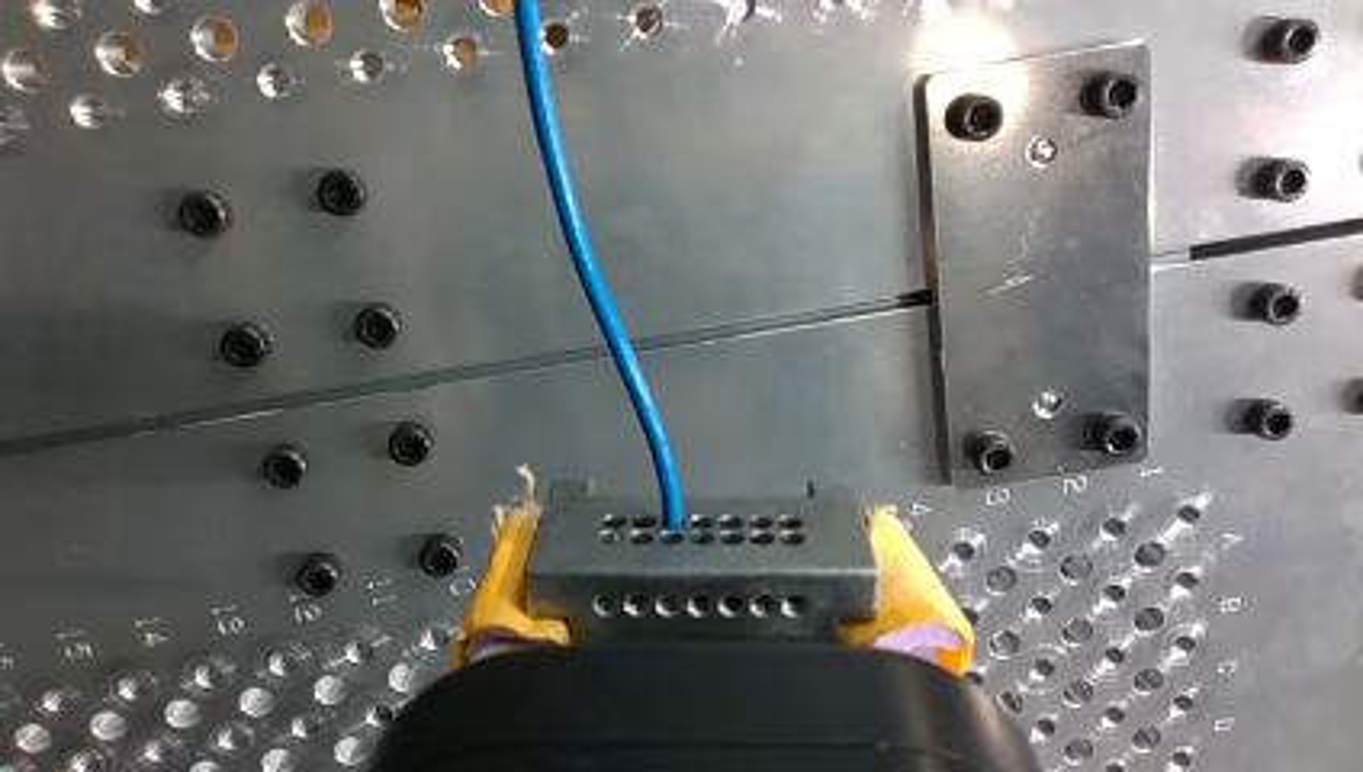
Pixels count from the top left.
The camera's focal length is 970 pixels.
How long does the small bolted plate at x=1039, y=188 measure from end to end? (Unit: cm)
roughly 9.7 centimeters
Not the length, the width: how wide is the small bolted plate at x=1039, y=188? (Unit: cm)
roughly 5.0 centimeters
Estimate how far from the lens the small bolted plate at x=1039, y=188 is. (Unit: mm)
roughly 219 millimeters
